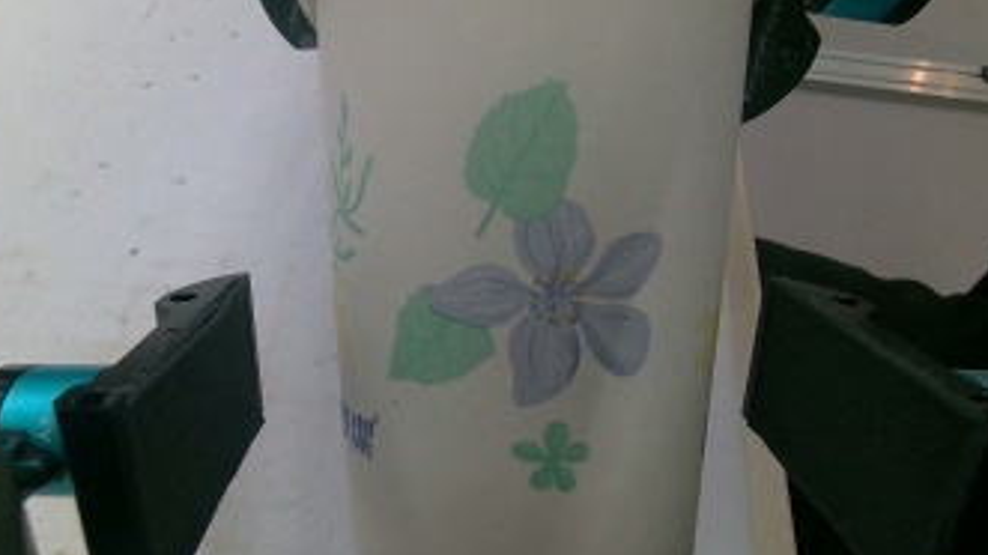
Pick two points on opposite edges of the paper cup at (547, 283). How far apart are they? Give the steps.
Physical size ≈ 4.9 cm
Opposite edges: (335, 283), (720, 283)
Apparent size = 720 - 335 = 385 px
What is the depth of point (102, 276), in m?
0.22
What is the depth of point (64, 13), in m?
0.29
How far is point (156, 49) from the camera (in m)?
0.27
